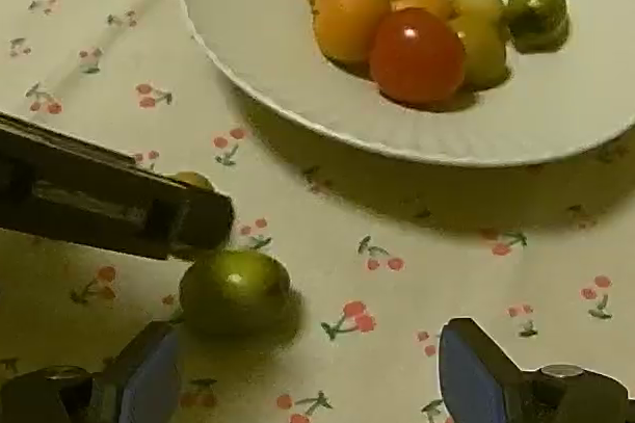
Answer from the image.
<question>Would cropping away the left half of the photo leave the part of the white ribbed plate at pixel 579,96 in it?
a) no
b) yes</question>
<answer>b)</answer>
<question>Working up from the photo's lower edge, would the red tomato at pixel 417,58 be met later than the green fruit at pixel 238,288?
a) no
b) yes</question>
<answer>b)</answer>
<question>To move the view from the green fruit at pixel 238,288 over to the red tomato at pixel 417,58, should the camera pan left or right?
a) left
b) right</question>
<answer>b)</answer>
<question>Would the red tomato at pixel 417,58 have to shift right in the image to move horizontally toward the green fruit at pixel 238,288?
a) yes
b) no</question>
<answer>b)</answer>
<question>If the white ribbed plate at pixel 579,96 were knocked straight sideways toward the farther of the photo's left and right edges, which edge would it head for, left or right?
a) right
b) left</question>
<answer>b)</answer>
